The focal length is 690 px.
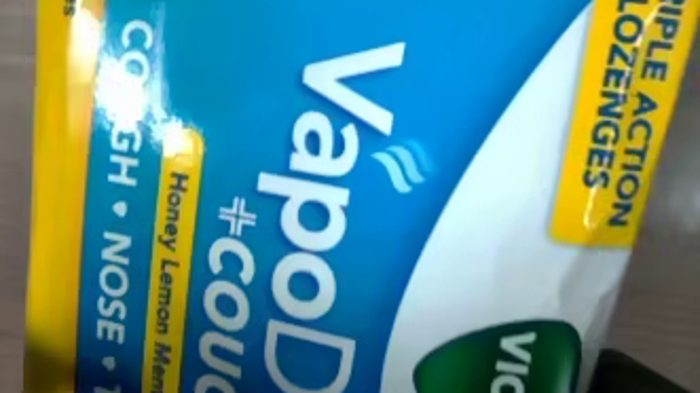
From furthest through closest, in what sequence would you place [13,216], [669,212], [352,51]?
[13,216] > [669,212] > [352,51]

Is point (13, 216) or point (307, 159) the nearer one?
point (307, 159)

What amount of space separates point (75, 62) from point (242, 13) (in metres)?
0.021

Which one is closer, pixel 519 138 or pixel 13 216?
pixel 519 138

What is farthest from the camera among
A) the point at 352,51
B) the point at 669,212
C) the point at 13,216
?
the point at 13,216

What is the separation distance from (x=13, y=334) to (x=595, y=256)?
0.407 ft

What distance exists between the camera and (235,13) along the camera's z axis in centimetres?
7.1

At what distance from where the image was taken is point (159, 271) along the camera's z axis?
0.079 metres

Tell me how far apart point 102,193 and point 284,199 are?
0.022 m

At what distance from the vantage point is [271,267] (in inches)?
3.03

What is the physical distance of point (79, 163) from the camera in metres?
0.078

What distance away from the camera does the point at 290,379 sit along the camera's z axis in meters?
0.080

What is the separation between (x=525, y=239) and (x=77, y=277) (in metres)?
0.052

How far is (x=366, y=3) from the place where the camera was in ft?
0.228

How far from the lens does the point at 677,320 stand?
0.121 m

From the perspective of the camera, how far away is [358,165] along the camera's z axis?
0.073 m

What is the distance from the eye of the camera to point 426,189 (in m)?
0.073

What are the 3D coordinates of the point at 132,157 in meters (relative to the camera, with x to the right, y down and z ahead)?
(-0.025, -0.004, 0.077)

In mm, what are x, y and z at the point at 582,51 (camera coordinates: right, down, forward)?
(23, -14, 68)

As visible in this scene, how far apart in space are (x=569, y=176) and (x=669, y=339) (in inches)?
2.56

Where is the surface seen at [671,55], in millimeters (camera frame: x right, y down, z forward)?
(31, -14, 69)

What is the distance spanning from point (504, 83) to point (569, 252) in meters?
0.019

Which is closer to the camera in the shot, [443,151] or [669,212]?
[443,151]
